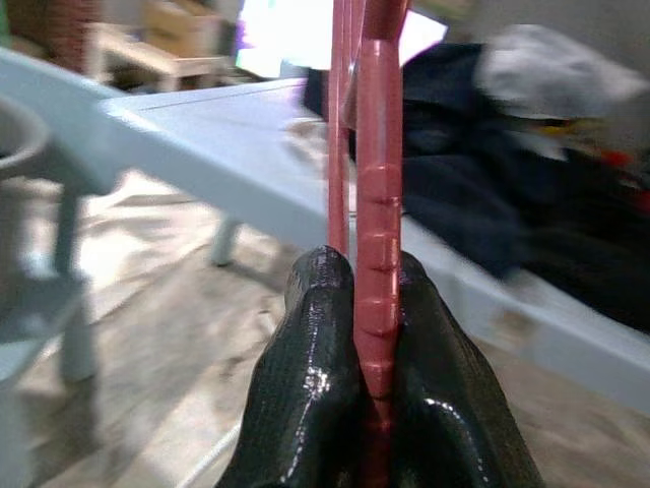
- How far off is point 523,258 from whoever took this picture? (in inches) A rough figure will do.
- 12 inches
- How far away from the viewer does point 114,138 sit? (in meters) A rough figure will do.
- 0.33 meters
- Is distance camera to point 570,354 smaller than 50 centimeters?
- Yes
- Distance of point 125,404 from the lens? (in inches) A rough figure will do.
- 35 inches
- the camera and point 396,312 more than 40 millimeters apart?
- Yes
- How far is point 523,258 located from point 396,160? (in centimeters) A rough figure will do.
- 28 centimeters
